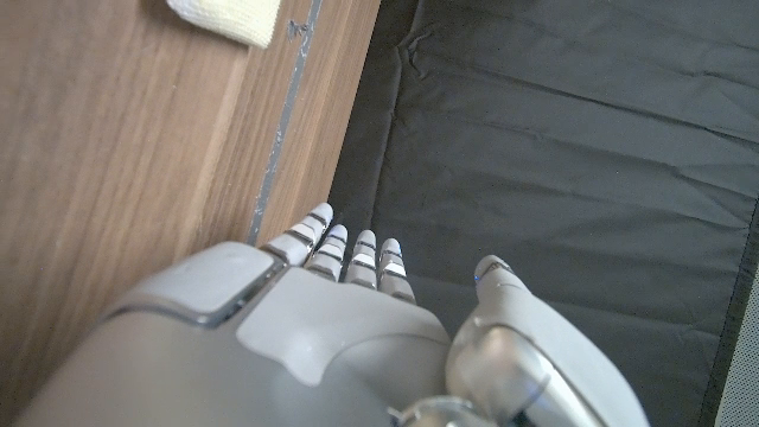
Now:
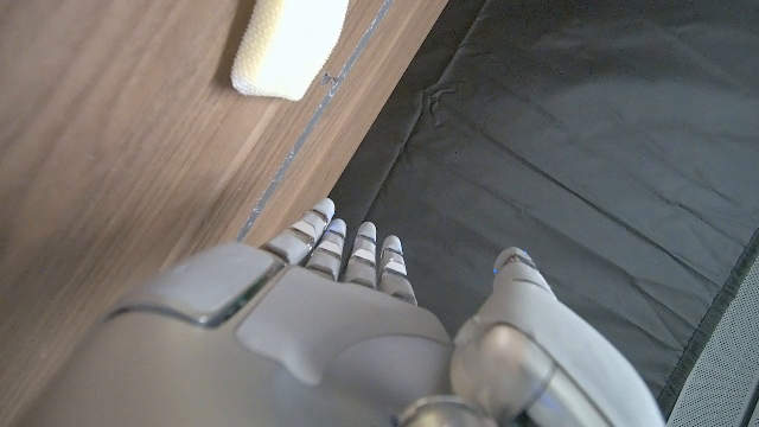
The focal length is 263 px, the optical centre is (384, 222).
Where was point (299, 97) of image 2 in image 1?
[267, 44]
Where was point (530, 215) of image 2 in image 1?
[548, 138]
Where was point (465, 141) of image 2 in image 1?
[457, 83]
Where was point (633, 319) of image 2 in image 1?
[687, 212]
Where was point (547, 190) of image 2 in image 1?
[558, 106]
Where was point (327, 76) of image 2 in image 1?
[294, 25]
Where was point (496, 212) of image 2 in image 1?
[511, 148]
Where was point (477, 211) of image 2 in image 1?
[490, 153]
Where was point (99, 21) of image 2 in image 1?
out of view
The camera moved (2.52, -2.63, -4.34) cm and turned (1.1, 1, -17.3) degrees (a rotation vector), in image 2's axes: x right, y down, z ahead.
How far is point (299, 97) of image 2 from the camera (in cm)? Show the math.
Same point in image 1: (267, 44)
Lens distortion: small, but non-square pixels can throw off triangulation
Depth by eye: about 20.1 cm
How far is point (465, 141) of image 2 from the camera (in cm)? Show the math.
Same point in image 1: (457, 83)
Lens distortion: small, but non-square pixels can throw off triangulation
Depth by eye: about 55.2 cm
